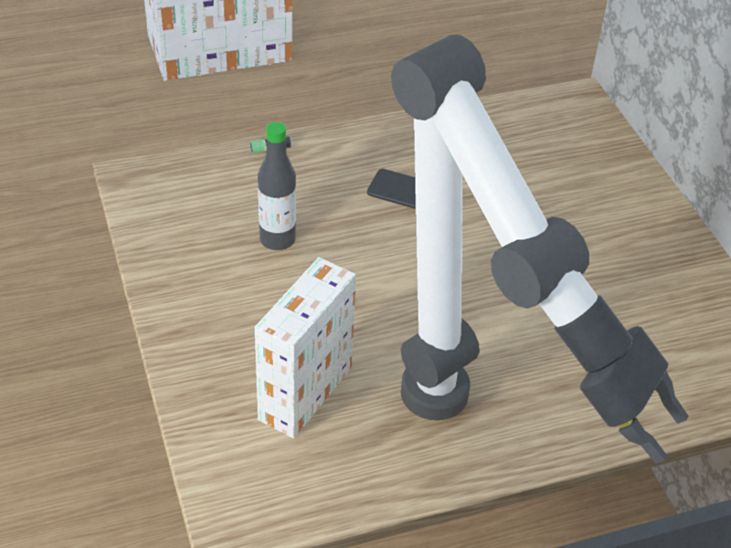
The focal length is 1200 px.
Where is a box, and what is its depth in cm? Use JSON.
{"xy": [304, 346], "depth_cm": 159.6}
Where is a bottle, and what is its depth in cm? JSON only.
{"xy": [277, 192], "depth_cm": 187.7}
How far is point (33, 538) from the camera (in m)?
2.269
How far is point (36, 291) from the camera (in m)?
2.713
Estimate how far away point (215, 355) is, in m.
1.805
